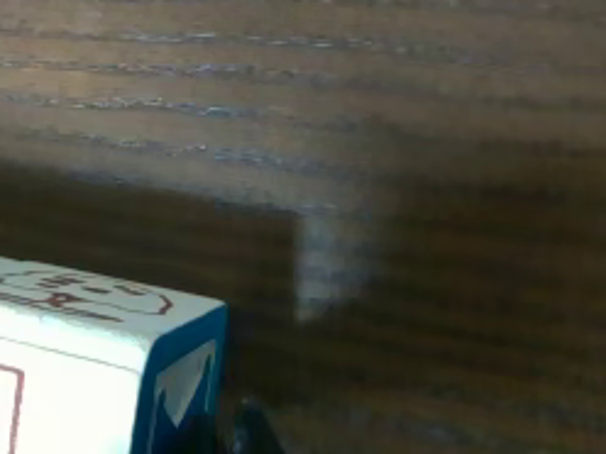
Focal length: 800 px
[request] Estimate how far from the lens the surface at <487, 445> is. A rough figure will do. Say it as you would aloud.
[reply] one hundred one millimetres
[request] checking depth order, the surface at <499, 401> or the surface at <64, 408> nearer the camera?
[reply] the surface at <64, 408>
[request] The surface at <477, 216> from the surface at <348, 345>, distance? A rough figure will do. Say it as you would aloud.
[reply] twenty-three millimetres
[request] How far away from the viewer does the surface at <448, 191> sit? A rough figure will do. Say it as you would aloud.
[reply] one hundred one millimetres
[request] Give me the depth of the surface at <558, 369>. A rough figure will do. Say it as you would aloud.
[reply] ninety-nine millimetres
[request] The surface at <477, 216> is how far from the camera? A rough figure will do. Say it as you would aloud.
[reply] one hundred millimetres
[request] What's the straight distance from the surface at <558, 369> over to the surface at <499, 401>? A rough figure will do. Say it as you would aloud.
[reply] eight millimetres
